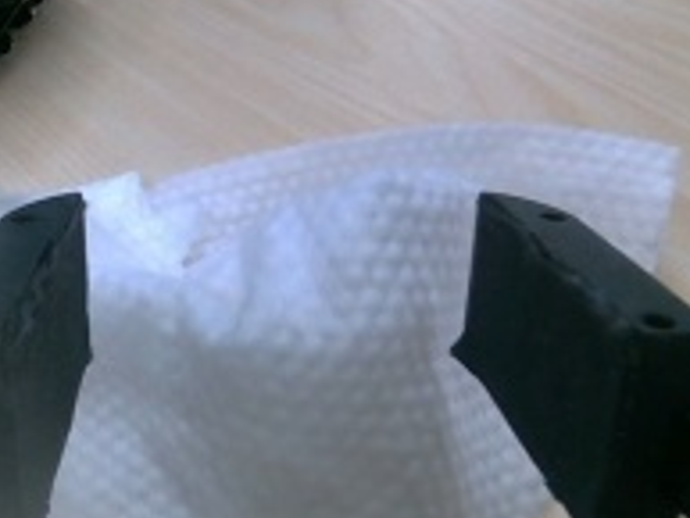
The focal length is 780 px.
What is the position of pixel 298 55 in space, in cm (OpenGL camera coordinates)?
(-1.3, 5.4, -20.3)

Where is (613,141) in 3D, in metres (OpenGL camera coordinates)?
(0.054, 0.025, -0.170)

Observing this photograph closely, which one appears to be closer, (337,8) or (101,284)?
(101,284)

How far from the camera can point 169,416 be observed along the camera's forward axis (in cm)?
13.0

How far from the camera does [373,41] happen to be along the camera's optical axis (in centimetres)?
20.9

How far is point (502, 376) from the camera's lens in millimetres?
95

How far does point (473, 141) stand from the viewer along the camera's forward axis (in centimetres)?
16.8

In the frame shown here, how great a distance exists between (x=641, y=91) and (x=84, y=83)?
0.14 m

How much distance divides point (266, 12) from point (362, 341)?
0.13m

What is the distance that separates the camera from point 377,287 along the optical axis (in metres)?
0.11

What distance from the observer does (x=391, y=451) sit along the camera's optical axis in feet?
0.41

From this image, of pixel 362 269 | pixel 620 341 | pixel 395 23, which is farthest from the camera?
pixel 395 23

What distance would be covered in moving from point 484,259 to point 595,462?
0.089ft

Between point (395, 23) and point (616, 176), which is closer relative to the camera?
point (616, 176)

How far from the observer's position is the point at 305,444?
122 mm

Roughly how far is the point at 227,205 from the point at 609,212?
76mm

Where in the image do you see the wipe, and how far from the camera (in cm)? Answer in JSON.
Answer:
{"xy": [298, 380], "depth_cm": 11.8}

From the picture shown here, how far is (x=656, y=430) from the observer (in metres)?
0.07
